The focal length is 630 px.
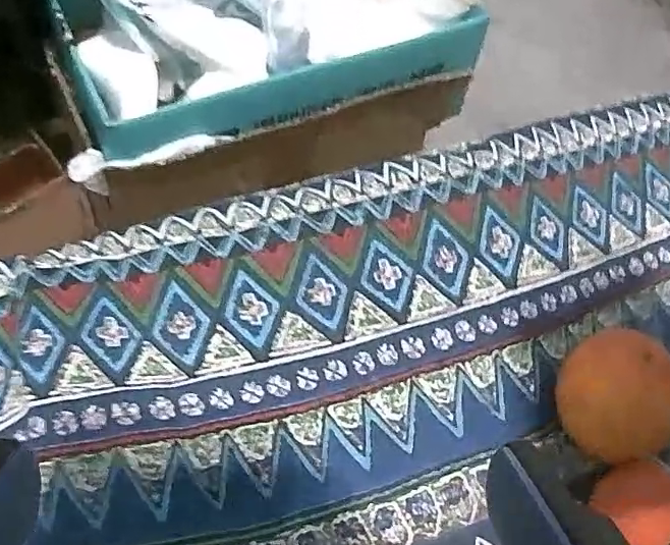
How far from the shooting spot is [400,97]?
52.7 centimetres

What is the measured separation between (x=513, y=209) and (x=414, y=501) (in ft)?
0.58

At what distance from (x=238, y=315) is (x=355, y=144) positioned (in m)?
0.28

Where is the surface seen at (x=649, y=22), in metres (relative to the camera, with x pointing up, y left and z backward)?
(0.570, -0.745, -1.241)

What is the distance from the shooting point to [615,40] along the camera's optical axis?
1.17m

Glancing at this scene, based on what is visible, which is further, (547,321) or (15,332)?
(547,321)

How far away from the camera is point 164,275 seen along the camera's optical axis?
30.0 cm

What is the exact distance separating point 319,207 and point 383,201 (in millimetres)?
36

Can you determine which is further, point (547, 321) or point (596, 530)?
point (547, 321)

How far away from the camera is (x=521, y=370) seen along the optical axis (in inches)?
12.34

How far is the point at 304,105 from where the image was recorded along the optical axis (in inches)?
18.56

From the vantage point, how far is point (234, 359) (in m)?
0.29

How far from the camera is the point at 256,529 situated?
24.5cm

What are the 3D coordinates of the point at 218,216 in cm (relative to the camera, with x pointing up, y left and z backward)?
(2.9, 6.1, -32.1)

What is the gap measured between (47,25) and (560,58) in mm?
947

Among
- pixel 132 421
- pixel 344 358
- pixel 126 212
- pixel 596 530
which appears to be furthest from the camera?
pixel 126 212

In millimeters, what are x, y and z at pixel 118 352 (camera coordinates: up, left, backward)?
(-37, 98, -272)

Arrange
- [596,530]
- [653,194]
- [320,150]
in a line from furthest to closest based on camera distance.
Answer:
1. [320,150]
2. [653,194]
3. [596,530]

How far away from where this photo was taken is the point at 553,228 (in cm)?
35.8

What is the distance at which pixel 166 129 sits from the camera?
1.396 ft

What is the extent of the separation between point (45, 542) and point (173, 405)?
84 mm

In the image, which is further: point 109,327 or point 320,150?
point 320,150

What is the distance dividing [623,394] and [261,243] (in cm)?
19.1
